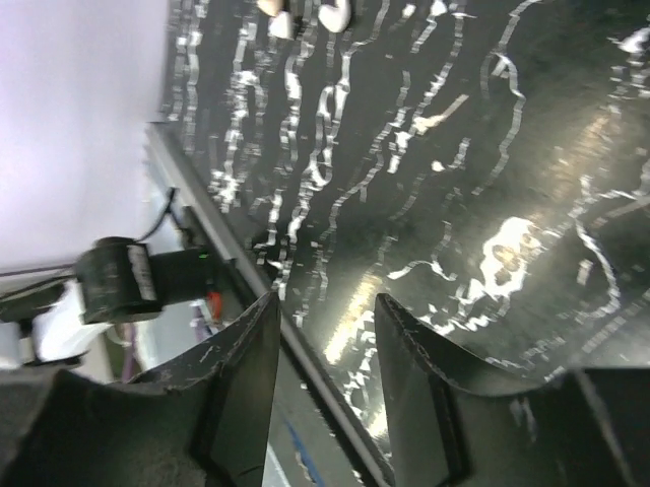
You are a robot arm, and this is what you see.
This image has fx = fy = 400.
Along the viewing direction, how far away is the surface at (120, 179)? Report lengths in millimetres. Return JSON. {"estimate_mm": 686}
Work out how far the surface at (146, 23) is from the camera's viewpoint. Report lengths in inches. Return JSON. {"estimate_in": 21.7}
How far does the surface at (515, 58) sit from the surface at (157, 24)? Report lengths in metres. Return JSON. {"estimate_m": 0.551}
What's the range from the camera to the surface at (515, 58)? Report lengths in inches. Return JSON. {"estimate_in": 7.1}
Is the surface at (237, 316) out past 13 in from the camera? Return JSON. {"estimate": true}
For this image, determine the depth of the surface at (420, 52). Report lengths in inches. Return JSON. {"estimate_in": 8.7}
